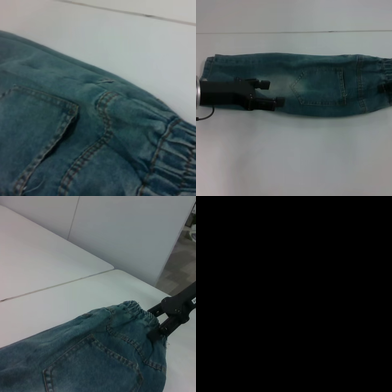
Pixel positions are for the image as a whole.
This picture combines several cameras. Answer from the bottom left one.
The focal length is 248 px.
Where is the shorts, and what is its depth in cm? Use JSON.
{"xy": [91, 359], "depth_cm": 36.8}
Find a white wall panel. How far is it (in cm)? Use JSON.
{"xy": [128, 232], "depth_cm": 83.5}
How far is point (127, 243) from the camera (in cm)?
84.7
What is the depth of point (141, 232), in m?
0.817
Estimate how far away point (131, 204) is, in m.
0.807
